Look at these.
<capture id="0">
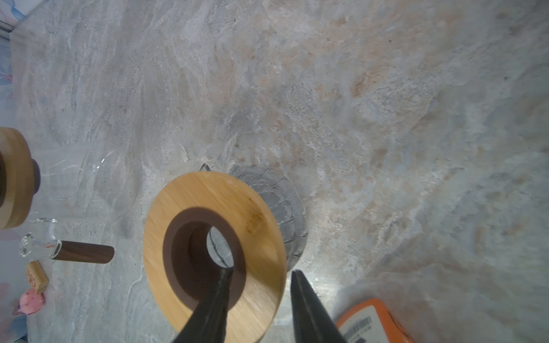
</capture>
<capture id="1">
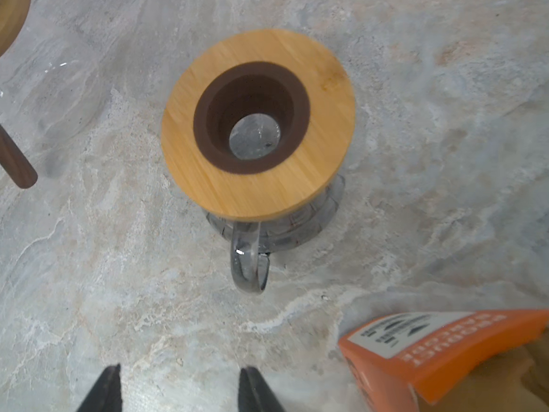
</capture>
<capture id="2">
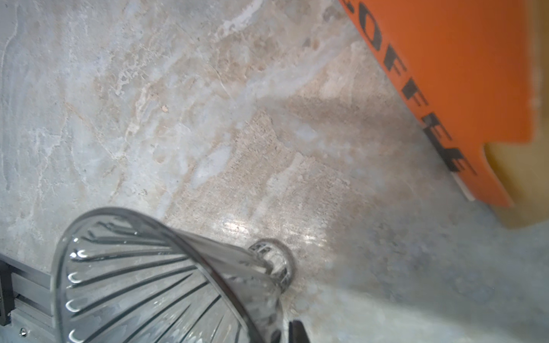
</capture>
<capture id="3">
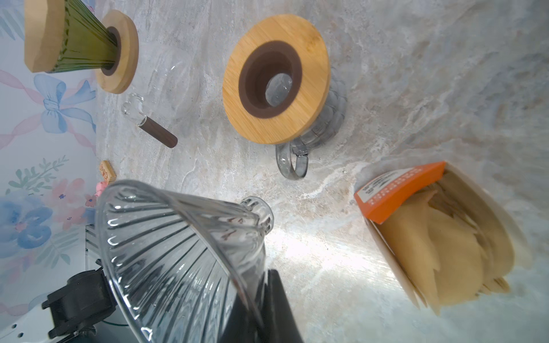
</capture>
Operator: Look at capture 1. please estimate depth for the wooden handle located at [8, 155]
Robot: About 9.0 inches from the camera.
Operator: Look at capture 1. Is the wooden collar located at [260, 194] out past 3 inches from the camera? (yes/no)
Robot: Yes
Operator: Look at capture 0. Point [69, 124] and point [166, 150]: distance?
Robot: About 10.2 inches.
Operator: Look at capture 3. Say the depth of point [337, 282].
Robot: The camera is 9.7 inches from point [337, 282].
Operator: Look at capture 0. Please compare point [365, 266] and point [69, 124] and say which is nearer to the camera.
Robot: Point [365, 266], by the look of it.
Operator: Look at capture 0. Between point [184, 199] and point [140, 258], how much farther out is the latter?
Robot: 6.9 inches more distance.
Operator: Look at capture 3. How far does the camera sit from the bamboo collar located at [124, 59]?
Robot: About 9.8 inches from the camera.
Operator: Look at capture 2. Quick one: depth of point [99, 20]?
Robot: 7.6 inches or so.
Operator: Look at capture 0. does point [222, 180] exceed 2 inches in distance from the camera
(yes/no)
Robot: Yes
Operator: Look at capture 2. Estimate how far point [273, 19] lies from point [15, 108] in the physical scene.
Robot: Around 10.5 inches, point to point.
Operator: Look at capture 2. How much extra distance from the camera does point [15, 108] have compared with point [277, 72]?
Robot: It's 4.2 inches farther away.
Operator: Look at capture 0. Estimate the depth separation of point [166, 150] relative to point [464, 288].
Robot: Something like 4.7 inches.
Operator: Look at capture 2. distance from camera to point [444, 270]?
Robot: The camera is 4.6 inches from point [444, 270].
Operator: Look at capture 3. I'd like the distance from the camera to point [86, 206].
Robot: Roughly 24.1 inches.
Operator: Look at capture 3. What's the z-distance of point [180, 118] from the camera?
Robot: 15.0 inches.
